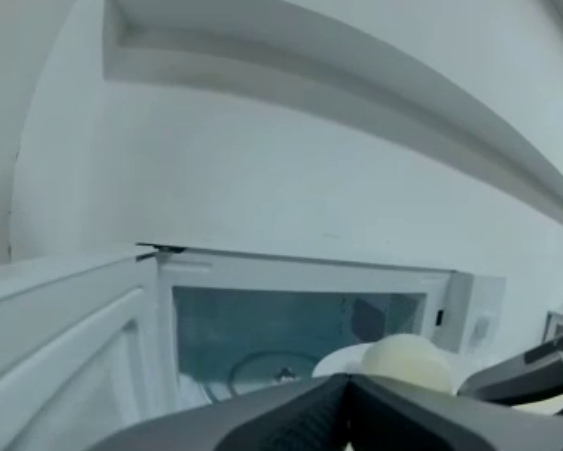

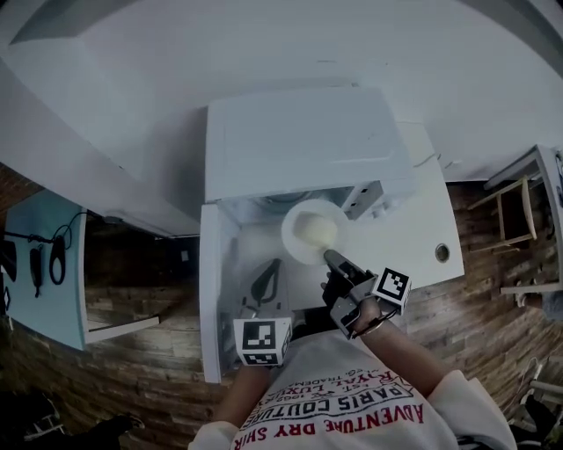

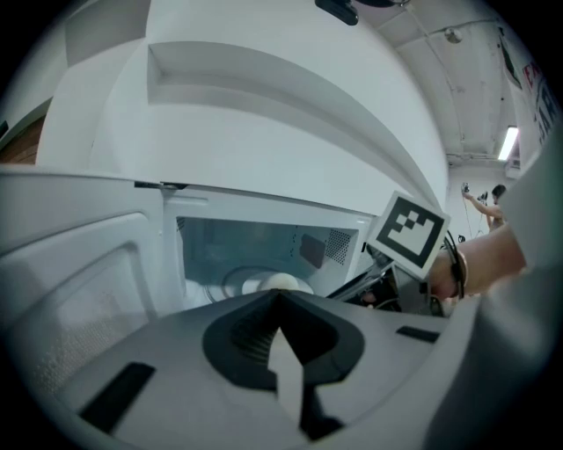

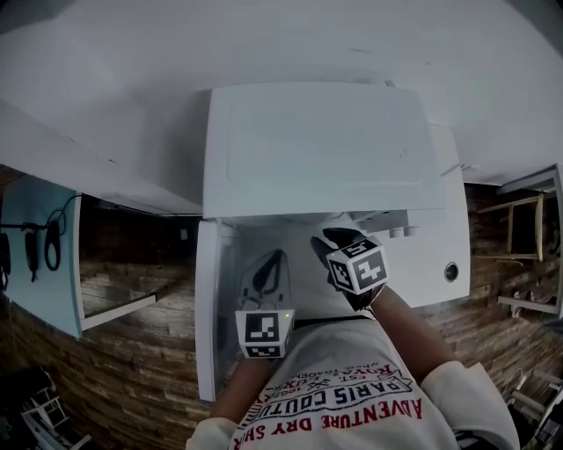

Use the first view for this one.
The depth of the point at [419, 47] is 459 millimetres.
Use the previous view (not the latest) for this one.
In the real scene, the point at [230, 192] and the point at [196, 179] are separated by 356 millimetres, point to point.
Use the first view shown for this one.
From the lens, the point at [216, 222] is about 532 millimetres away.
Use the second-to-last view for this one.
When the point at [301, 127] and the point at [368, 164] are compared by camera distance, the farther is the point at [368, 164].
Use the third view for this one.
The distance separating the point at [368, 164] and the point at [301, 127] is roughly 474 millimetres.
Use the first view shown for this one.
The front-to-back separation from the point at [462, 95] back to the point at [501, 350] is 217 millimetres.
